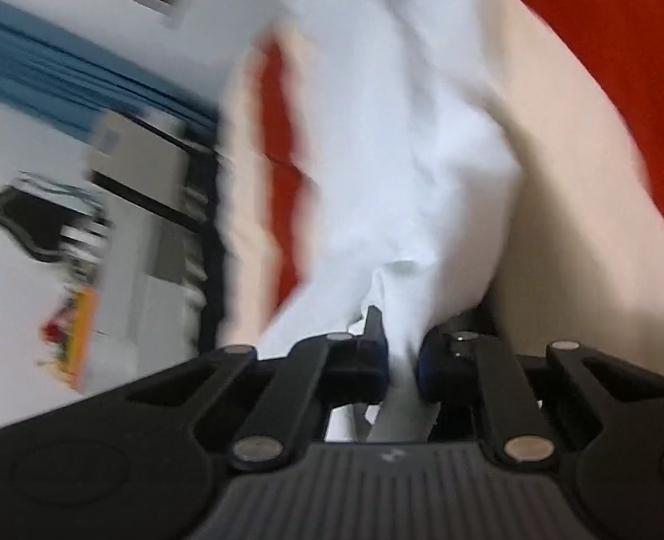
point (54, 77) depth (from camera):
5.6 feet
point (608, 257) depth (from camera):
0.7 feet
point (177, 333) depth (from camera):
4.7 feet
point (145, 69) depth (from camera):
6.1 feet
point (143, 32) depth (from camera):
5.7 feet
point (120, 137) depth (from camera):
4.7 feet
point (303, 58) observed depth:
1.9 feet
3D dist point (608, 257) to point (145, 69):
7.0 feet
